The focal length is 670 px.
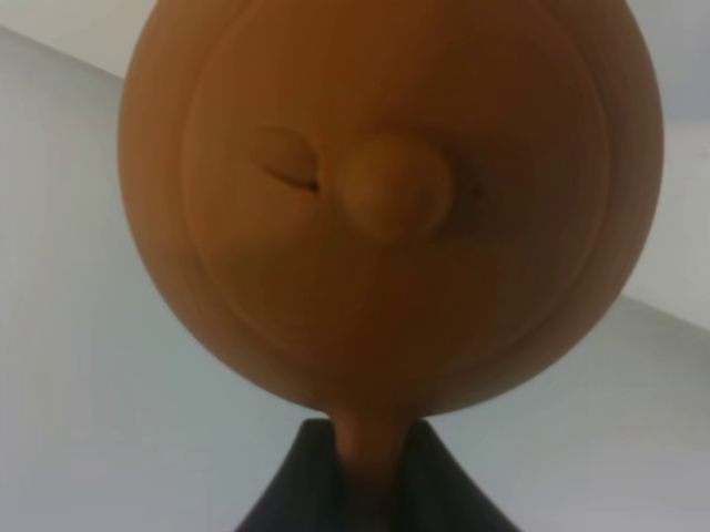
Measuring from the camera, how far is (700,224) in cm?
26.9

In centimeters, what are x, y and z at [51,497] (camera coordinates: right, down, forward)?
(-12.5, 9.7, 28.3)

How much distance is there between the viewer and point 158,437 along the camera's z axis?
0.946 feet

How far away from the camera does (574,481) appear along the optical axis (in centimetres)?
34.1

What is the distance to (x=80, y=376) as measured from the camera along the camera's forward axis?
0.278 m

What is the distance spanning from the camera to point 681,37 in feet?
0.629

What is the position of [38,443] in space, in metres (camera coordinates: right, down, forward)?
(-0.127, 0.073, 0.274)

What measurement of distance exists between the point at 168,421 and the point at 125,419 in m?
0.017

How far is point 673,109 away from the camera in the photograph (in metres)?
0.219

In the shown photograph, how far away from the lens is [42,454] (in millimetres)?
276

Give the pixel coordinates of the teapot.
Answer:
(388, 200)

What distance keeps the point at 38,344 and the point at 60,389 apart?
0.067ft

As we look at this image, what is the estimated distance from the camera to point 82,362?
27.8cm

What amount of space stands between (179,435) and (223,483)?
31mm

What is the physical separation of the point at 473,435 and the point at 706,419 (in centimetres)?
12.8
